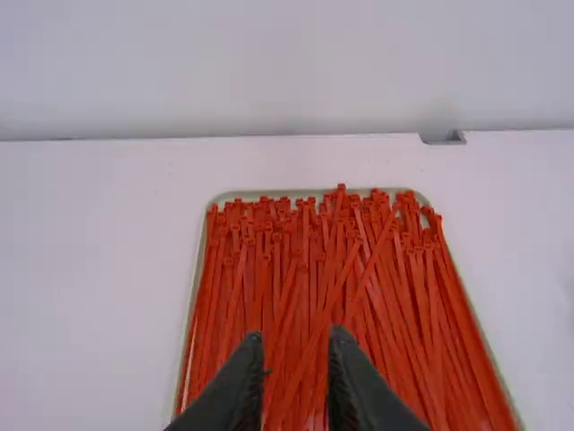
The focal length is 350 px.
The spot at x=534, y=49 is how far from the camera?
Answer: ~47.2 centimeters
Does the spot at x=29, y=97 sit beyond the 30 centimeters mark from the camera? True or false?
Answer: true
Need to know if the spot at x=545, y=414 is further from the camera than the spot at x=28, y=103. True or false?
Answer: false
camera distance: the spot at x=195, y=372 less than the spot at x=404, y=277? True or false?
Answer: true
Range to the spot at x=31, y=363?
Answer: ~29.4 centimeters
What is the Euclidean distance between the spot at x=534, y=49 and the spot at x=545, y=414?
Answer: ~45.1 centimeters
